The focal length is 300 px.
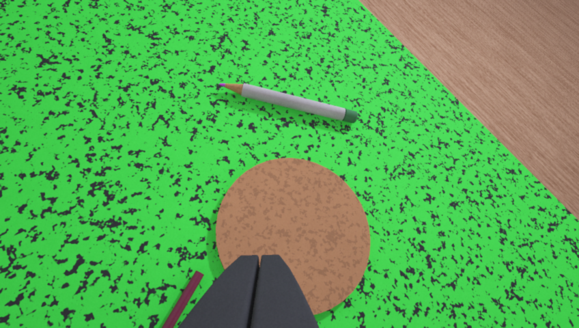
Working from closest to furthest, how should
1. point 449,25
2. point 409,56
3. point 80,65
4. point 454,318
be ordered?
point 454,318, point 80,65, point 409,56, point 449,25

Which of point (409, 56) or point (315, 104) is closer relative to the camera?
point (315, 104)

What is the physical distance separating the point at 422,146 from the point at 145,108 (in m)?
0.211

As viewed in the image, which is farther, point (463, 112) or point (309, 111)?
point (463, 112)

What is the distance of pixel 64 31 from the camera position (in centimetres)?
21.4

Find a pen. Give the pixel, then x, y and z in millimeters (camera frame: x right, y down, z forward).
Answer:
(293,102), at (3, -46, 220)

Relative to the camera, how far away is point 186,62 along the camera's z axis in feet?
0.740

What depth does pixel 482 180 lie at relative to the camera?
23.8cm

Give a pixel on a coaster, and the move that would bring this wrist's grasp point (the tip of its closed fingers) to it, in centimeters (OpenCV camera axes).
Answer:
(298,227), offset (1.7, -0.1, 6.6)

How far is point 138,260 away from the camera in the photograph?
159 millimetres

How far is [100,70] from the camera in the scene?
20.6 centimetres

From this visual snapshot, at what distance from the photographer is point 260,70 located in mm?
238

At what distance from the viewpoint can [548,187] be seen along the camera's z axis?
53.94 inches

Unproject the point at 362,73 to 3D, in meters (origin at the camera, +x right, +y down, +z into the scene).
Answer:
(0.065, -0.080, 0.263)

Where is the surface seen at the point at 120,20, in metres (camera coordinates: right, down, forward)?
(-0.131, -0.111, 0.229)

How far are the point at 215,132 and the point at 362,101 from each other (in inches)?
4.87

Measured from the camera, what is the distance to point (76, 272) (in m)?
0.151

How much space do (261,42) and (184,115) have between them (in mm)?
97

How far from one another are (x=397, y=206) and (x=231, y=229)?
0.116 metres
